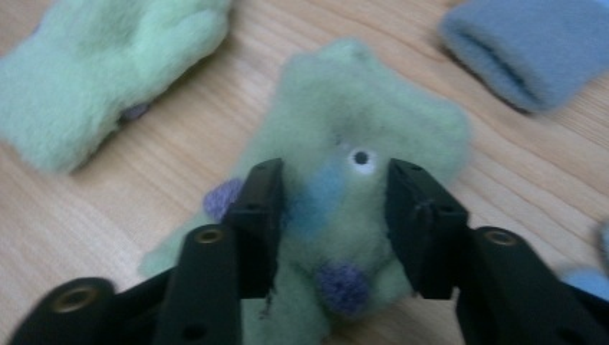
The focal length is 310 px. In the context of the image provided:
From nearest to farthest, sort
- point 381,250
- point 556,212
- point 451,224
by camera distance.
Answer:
point 451,224 < point 381,250 < point 556,212

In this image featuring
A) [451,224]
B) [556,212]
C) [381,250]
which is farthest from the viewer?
[556,212]

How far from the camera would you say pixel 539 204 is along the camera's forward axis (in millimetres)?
117

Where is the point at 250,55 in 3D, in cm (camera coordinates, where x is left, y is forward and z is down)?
(2.4, 14.3, -5.4)

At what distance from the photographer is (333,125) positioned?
9.3 cm

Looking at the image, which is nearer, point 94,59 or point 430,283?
point 430,283

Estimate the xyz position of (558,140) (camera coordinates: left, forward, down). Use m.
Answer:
(-0.103, 0.126, -0.013)

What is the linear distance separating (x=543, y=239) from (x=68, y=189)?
7.15 inches

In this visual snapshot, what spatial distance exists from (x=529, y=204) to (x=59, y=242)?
177 millimetres

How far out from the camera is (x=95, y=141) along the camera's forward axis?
0.12 metres

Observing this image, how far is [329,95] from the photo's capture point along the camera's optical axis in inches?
3.69

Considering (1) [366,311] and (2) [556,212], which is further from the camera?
(2) [556,212]

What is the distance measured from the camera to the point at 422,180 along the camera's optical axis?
77 millimetres

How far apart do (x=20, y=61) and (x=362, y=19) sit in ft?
0.48

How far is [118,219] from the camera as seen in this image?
0.12m

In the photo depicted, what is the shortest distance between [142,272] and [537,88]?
0.16m

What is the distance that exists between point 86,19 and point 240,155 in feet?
0.27

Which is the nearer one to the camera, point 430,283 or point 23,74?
point 430,283

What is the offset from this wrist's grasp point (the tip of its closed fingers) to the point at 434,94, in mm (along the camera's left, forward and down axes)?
(-47, 22, -40)

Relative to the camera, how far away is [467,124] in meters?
0.10

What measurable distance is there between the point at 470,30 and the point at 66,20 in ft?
0.53

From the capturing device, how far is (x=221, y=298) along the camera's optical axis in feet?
0.16

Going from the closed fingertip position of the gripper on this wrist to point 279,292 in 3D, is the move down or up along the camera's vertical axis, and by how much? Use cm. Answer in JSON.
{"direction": "down", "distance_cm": 2.6}

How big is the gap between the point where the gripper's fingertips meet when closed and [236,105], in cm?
5.6

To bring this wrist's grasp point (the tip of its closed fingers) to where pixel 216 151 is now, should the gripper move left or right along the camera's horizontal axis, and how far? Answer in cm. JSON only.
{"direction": "left", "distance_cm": 4.4}

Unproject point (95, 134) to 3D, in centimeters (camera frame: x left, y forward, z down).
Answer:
(7.7, 11.4, -1.4)

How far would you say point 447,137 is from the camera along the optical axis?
0.09 metres
